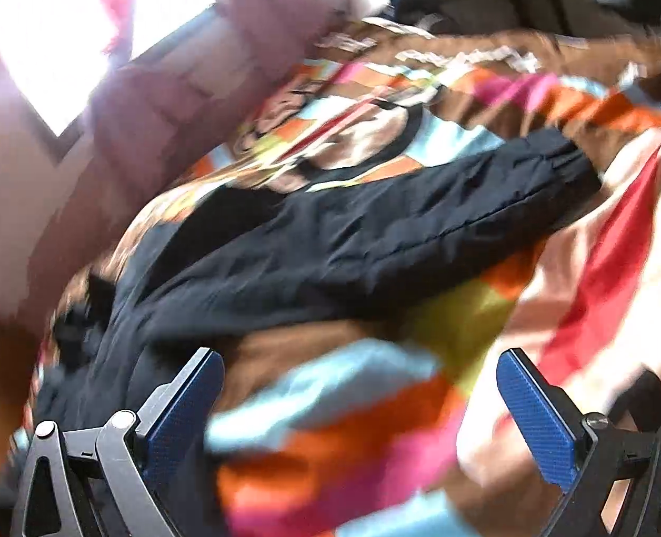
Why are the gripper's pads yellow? They're blue, not yellow.
How far apart, point to point, are the bedspread at pixel 618,272 and pixel 238,78 (m)? 1.310
When you look at this photo, can you tell me which of the two, the bedspread at pixel 618,272 or pixel 522,389, is positioned farther away from the camera that took it? bedspread at pixel 618,272
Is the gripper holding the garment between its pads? No, there is nothing gripped between the pads.
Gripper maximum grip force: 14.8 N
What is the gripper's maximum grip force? The gripper's maximum grip force is 14.8 N.
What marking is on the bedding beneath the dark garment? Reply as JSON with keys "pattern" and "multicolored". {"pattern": "stripes", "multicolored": true}
